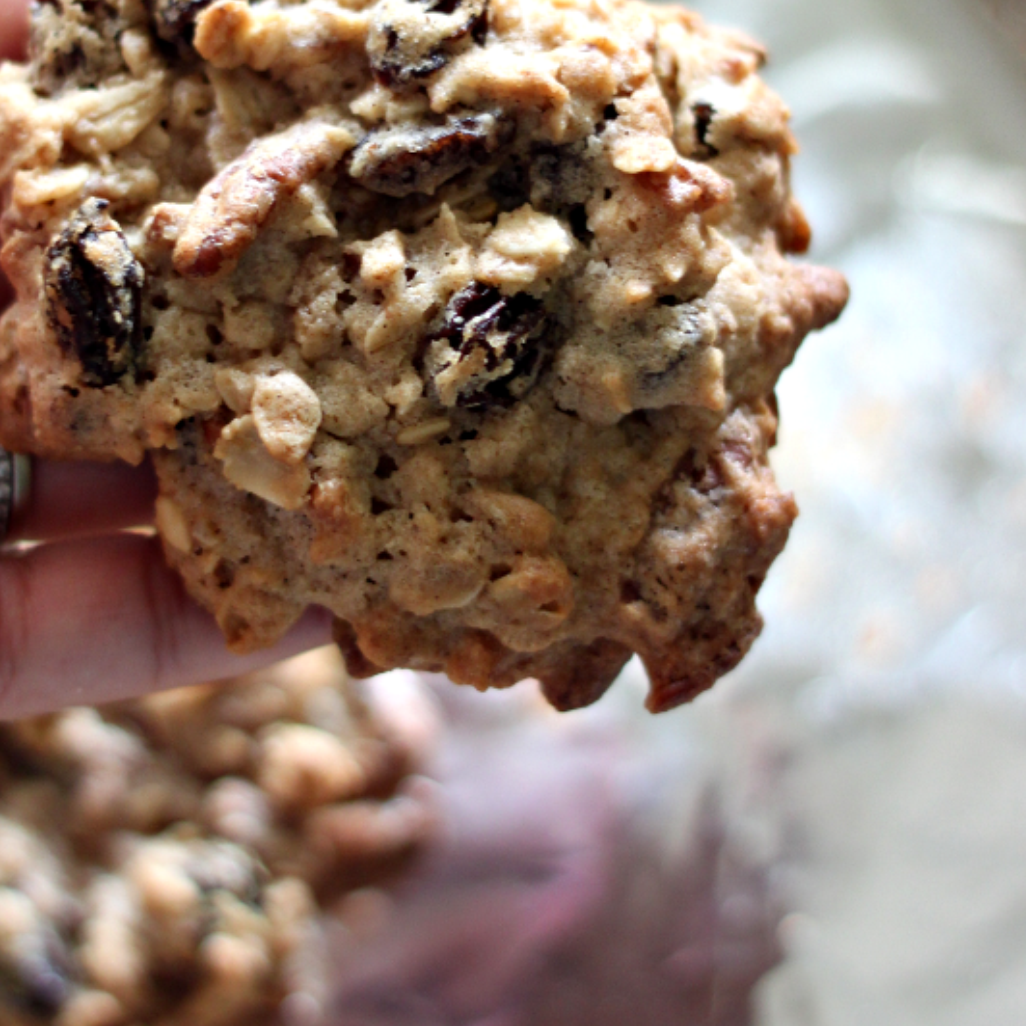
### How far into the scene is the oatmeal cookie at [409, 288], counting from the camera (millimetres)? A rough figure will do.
255 millimeters

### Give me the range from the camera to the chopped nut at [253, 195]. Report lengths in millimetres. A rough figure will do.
255 millimeters

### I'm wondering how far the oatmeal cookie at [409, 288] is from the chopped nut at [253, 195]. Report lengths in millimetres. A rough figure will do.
18 millimeters

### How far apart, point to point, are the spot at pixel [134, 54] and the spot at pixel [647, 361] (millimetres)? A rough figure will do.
61 millimeters

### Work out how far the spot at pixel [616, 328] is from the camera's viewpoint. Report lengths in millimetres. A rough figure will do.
256 millimeters

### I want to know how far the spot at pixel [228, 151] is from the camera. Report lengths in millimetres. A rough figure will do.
264 millimeters

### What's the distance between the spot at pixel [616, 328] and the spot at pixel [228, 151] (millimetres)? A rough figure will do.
43 millimeters

